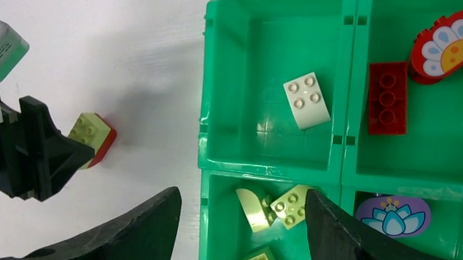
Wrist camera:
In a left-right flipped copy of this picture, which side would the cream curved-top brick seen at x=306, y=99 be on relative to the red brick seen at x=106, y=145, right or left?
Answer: left
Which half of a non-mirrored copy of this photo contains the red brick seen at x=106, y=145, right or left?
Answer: left
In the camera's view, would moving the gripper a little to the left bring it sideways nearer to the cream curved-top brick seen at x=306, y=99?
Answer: no
